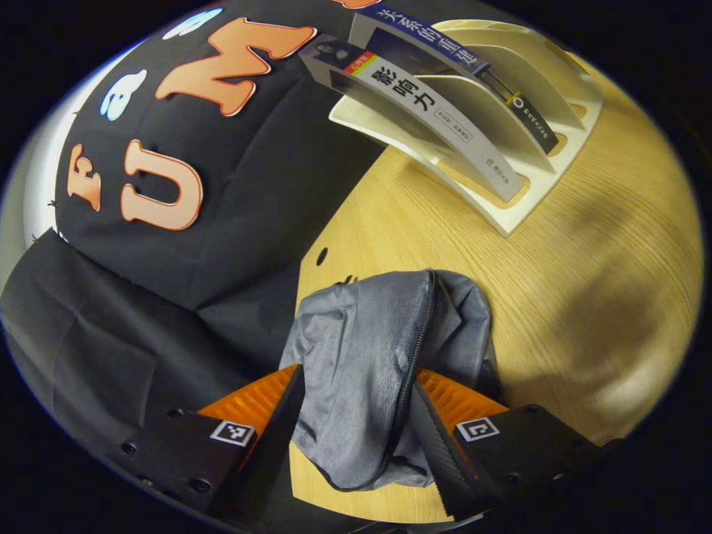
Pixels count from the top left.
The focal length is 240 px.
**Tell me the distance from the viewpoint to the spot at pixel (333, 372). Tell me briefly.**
267 mm, roughly.

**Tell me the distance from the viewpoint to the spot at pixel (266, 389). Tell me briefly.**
100 mm, roughly.

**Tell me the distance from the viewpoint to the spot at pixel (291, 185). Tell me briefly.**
627 mm, roughly.

